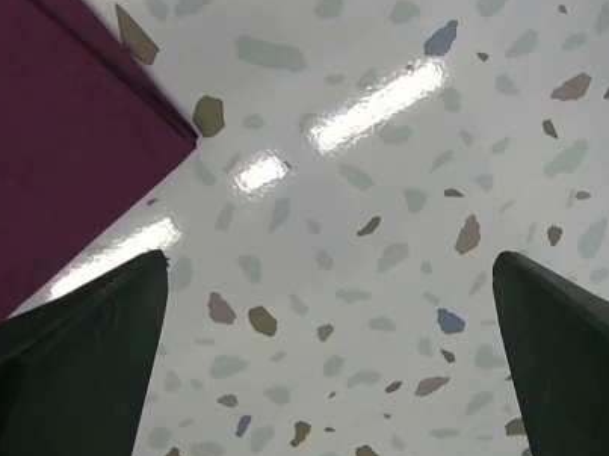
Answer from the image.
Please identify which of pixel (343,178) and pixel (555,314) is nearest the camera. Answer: pixel (555,314)
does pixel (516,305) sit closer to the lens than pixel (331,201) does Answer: yes
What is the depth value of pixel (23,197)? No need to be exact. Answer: about 27 centimeters
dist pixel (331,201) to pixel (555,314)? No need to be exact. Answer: about 19 centimeters
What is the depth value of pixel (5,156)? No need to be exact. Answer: about 26 centimeters
